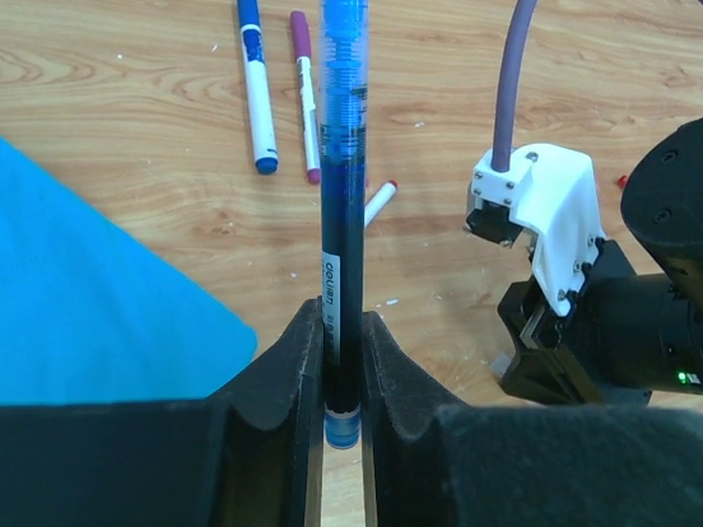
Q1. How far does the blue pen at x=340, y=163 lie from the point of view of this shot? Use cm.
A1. 10.1

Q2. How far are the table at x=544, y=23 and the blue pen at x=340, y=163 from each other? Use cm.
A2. 50.3

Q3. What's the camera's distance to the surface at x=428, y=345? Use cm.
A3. 34.0

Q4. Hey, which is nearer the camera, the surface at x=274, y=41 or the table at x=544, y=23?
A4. surface at x=274, y=41

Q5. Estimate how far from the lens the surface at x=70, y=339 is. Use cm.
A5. 23.7

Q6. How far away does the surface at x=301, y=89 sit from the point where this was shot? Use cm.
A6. 35.7

